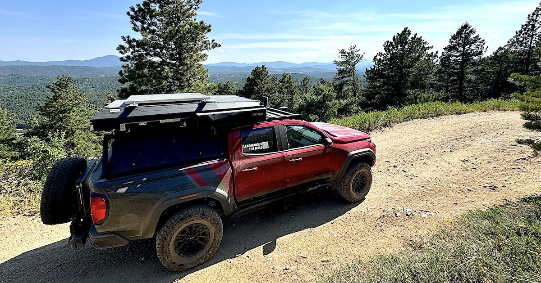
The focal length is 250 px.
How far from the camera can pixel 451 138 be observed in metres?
8.97

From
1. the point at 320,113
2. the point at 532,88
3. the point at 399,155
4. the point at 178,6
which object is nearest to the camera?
the point at 532,88

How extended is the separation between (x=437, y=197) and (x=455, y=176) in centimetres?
146

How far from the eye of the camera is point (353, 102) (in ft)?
95.3

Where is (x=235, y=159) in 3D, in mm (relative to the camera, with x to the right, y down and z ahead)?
(-532, 281, 3844)

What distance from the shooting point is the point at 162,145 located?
345cm

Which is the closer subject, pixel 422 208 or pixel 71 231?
pixel 71 231

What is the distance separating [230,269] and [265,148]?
1877 millimetres

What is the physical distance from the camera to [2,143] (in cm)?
3328

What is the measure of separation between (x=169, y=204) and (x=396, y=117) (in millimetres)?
10913

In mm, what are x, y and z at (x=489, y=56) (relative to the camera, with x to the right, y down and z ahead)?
(31442, -12150, 36188)

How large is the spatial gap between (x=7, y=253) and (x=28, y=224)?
34.0 inches

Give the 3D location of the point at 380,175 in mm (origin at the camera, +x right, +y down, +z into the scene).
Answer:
(2779, 856, 6391)

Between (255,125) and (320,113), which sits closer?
(255,125)

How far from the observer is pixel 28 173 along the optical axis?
20.5ft

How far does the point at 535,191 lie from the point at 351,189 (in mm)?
3741

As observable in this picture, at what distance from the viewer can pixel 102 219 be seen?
2994mm

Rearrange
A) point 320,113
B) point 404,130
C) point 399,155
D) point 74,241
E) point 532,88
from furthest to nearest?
point 320,113 → point 404,130 → point 399,155 → point 532,88 → point 74,241

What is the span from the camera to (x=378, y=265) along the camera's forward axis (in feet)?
10.7

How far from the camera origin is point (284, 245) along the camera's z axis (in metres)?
4.02

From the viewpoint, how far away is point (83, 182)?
11.0 feet

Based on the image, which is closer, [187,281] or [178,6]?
[187,281]

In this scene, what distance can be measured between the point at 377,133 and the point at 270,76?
3892 centimetres
